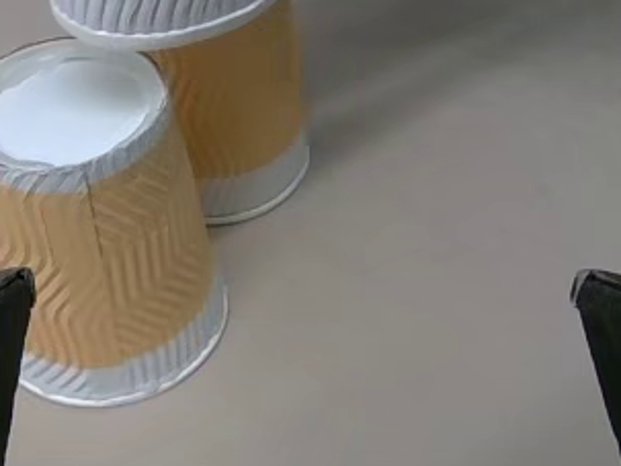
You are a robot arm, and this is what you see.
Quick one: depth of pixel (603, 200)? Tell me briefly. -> I'd estimate 28.4 cm.
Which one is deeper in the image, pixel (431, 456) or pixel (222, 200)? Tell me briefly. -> The farther one is pixel (222, 200).
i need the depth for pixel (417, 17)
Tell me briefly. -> It's 35.9 cm away.
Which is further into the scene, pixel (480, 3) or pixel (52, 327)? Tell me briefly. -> It's pixel (480, 3).
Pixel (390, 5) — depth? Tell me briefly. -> Looks like 36.5 cm.
